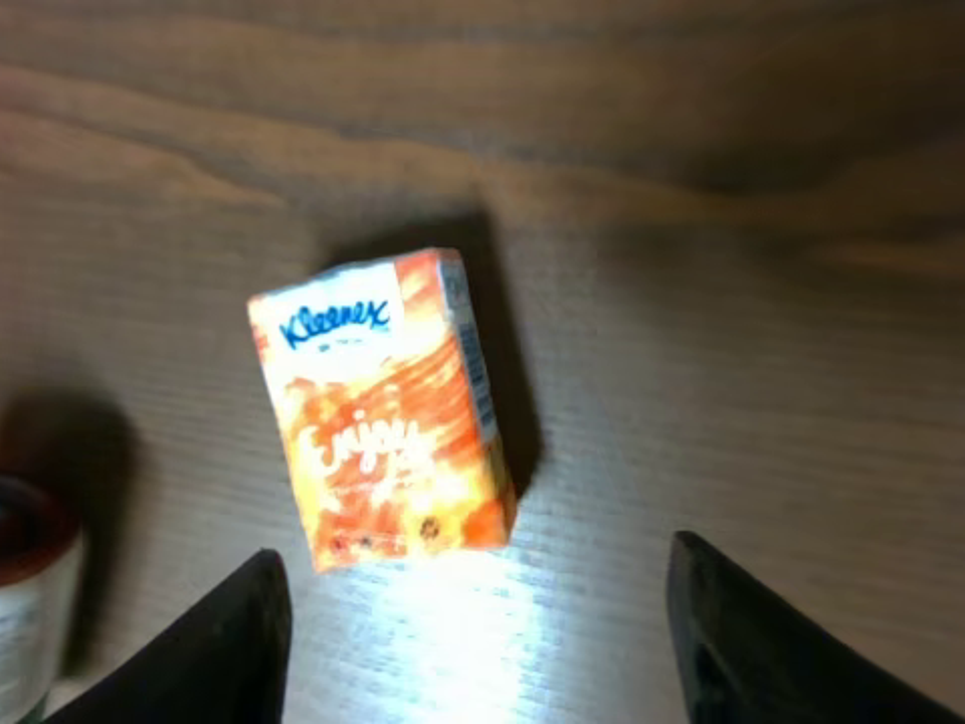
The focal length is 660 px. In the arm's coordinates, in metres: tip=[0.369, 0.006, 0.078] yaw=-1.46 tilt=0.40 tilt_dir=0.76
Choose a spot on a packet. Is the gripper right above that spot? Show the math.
Packet: pixel (362, 332)
Where the gripper would land: (542, 453)
Offset right in the image: about -0.041 m
Offset up in the image: about 0.034 m
Image right, in the arm's axes = (cos(yaw), sin(yaw)) = (cos(-1.46), sin(-1.46)) = (0.111, -0.994)
Image up, in the arm's axes = (-sin(yaw), cos(yaw)) = (0.994, 0.111)
Move = offset right * image right + offset up * image up = -0.041 * (0.111, -0.994) + 0.034 * (0.994, 0.111) = (0.029, 0.045) m
Target = tip + move = (0.369, 0.006) + (0.029, 0.045) = (0.398, 0.051) m
Distance to move = sqrt(0.029^2 + 0.045^2) = 0.054 m
Lined up (within 0.02 m)? 0.054 >= 0.02, so no
